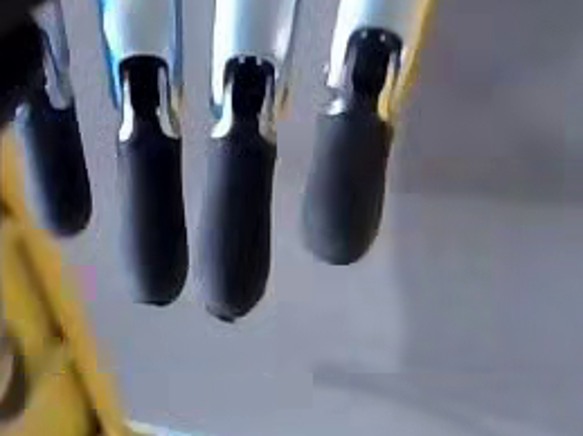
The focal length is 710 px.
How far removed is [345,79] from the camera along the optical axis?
0.484 feet

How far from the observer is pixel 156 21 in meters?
0.168

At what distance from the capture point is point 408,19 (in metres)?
0.136

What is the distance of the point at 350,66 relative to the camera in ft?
0.478
